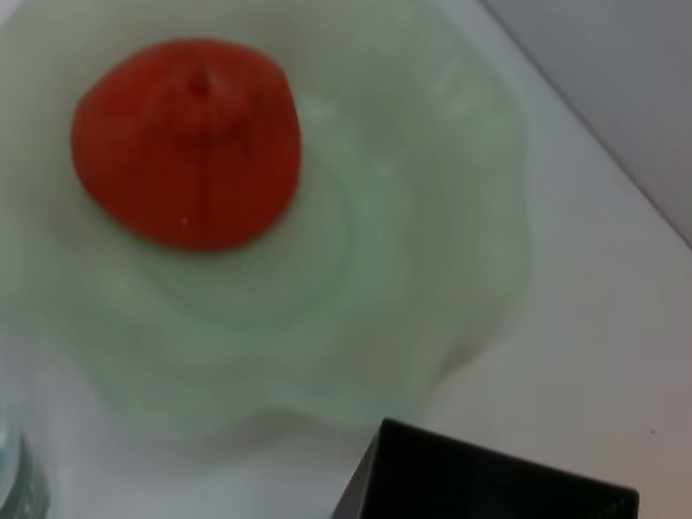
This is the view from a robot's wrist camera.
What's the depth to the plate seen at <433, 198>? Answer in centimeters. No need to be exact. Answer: 40 cm or so.
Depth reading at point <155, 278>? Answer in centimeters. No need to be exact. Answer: It's about 37 cm away.
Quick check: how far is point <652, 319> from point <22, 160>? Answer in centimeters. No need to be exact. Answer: 26 cm
